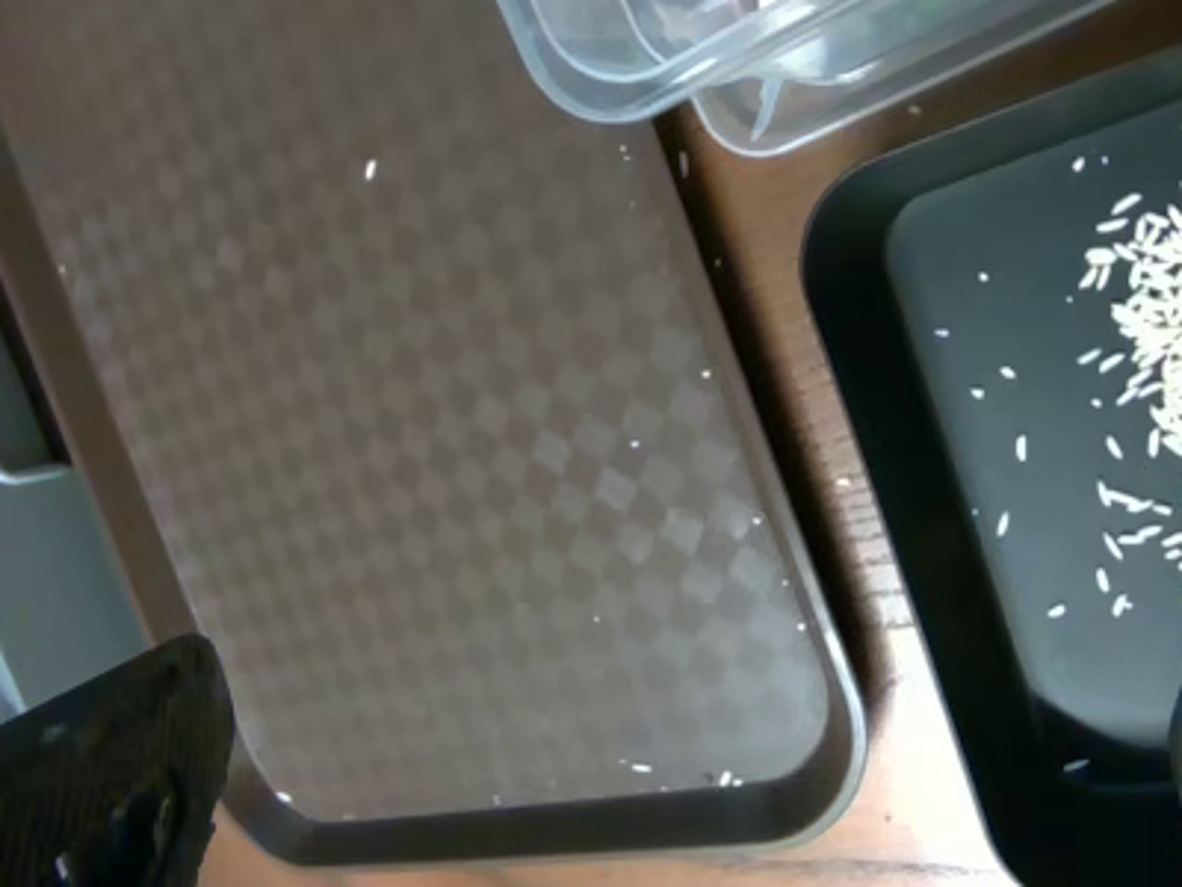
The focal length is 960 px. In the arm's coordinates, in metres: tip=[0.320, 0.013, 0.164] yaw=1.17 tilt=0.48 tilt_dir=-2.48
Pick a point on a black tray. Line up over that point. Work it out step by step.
Black tray: at (950, 235)
Spot straight below the gripper: (964, 392)
Gap right in the image ≈ -0.006 m
Gap up in the image ≈ 0.040 m
Image right, in the arm's axes = (cos(yaw), sin(yaw)) = (cos(1.17), sin(1.17)) = (0.390, 0.921)
Image up, in the arm's axes = (-sin(yaw), cos(yaw)) = (-0.921, 0.390)
Move = gap right · image right + gap up · image up = -0.006 · (0.390, 0.921) + 0.040 · (-0.921, 0.390) = (-0.039, 0.010) m
Target = tip + move = (0.320, 0.013) + (-0.039, 0.010) = (0.281, 0.023) m
Length of the move = √((-0.039)² + 0.010²) = 0.040 m
Lined up before the move (within 0.02 m)? 0.040 ≥ 0.02, so no
